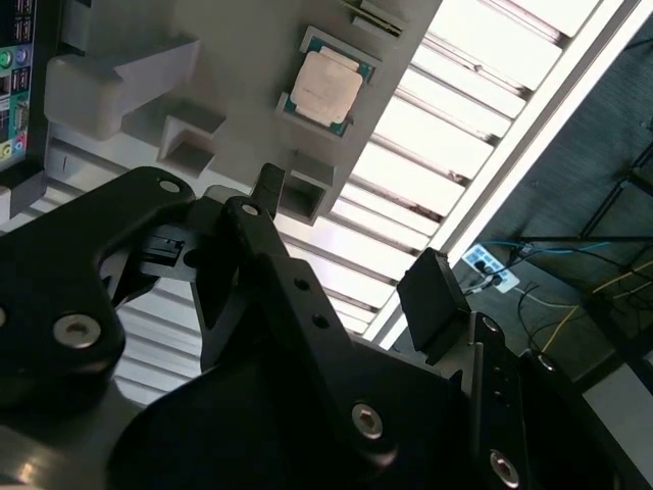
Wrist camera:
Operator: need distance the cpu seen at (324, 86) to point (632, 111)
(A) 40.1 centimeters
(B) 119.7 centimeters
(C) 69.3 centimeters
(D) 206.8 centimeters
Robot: B
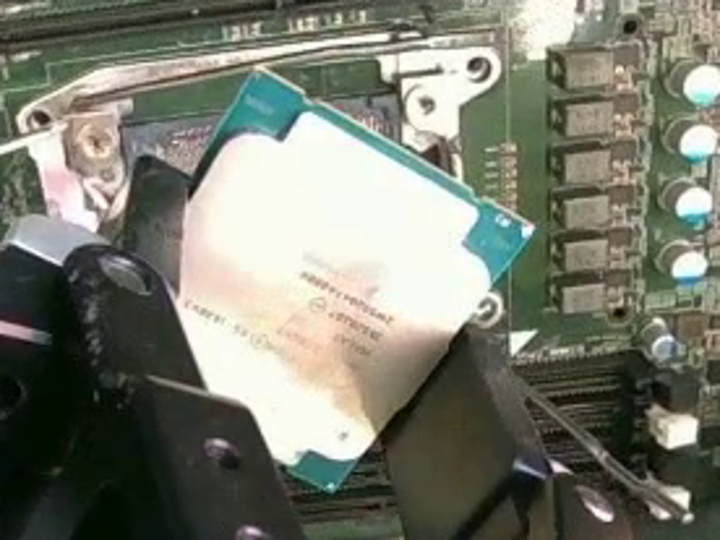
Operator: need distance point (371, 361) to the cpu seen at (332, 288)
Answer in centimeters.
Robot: 1.3 centimeters
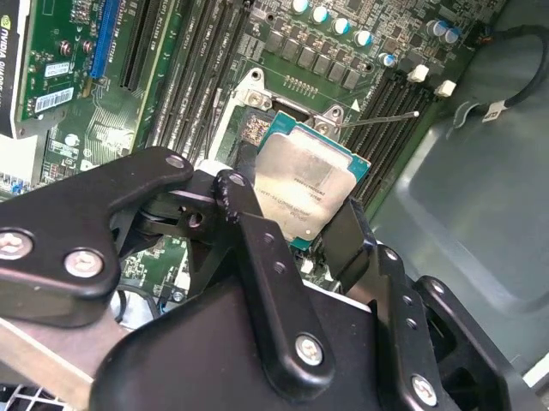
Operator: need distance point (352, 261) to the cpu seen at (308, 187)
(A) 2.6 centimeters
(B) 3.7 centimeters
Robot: B
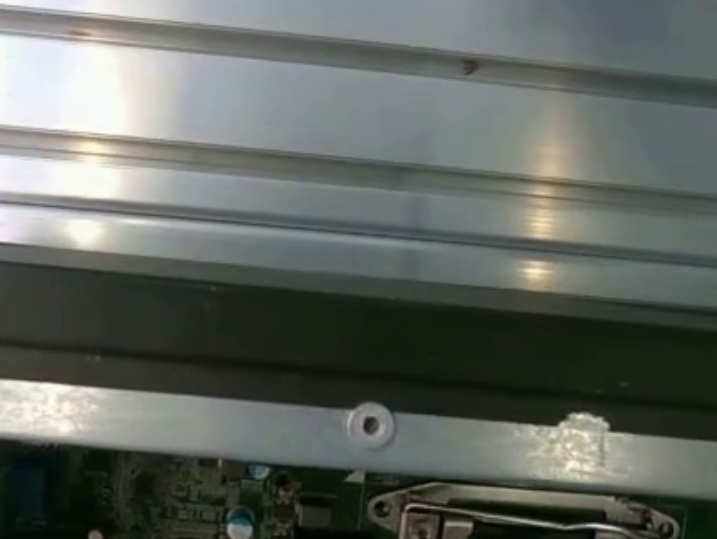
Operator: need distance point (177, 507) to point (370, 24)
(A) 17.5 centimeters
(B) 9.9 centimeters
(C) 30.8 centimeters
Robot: A
